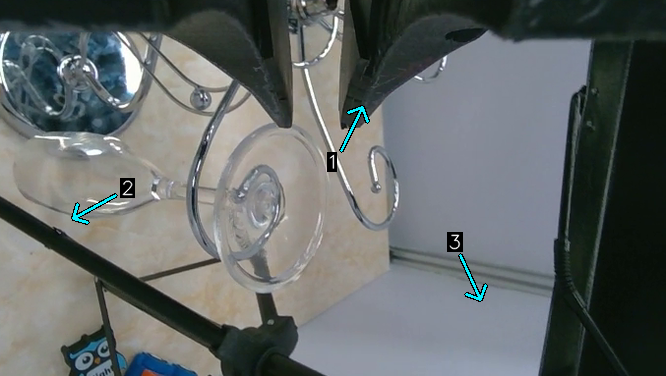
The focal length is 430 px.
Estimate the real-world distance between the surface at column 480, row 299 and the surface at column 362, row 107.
28.6 inches.

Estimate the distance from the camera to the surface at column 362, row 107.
4.7 inches.

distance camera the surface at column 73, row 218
16.6 inches.

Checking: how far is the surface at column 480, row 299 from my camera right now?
30.1 inches.

